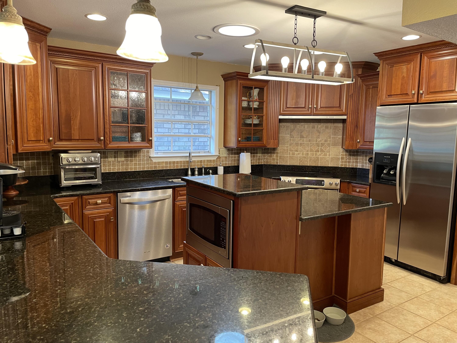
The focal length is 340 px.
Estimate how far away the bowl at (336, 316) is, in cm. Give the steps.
Edge pixels: (324, 314), (346, 314)
Physical span ≈ 17.9 cm
Span in the image = 346 - 324 = 22 px
Depth = focal length × physical span / span in the image = 340 × 17.9 / 22 = 276.6 cm
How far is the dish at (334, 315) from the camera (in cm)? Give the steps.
Edge pixels: (323, 314), (346, 314)
Physical span ≈ 18.0 cm
Span in the image = 346 - 323 = 23 px
Depth = focal length × physical span / span in the image = 340 × 18.0 / 23 = 266.1 cm
